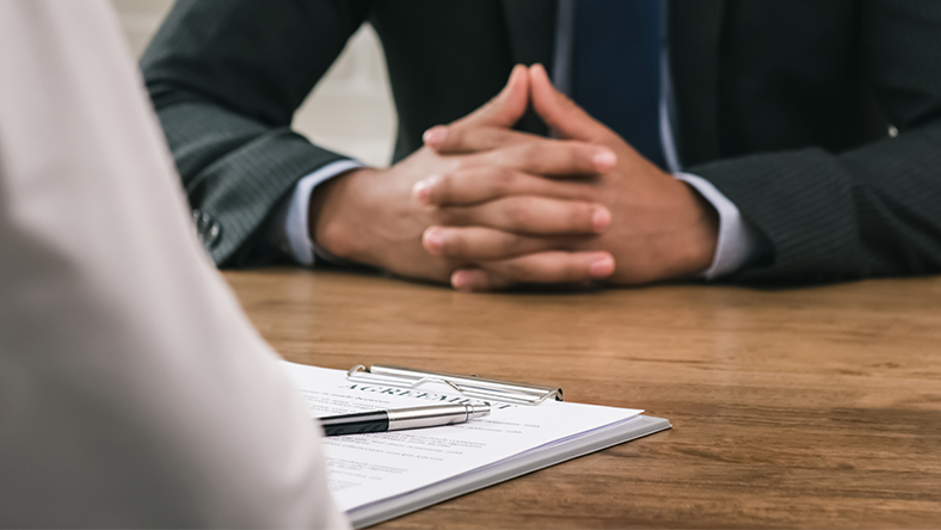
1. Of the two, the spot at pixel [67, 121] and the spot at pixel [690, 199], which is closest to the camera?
The spot at pixel [67, 121].
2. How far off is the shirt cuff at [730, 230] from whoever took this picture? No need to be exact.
0.74 m.
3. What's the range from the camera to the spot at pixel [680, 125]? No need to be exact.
0.99 m.
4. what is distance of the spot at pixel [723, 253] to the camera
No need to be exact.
0.74 m.
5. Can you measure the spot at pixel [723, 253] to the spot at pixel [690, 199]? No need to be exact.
0.04 m.
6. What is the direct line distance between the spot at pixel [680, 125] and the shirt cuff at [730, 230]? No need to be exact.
0.27 m.
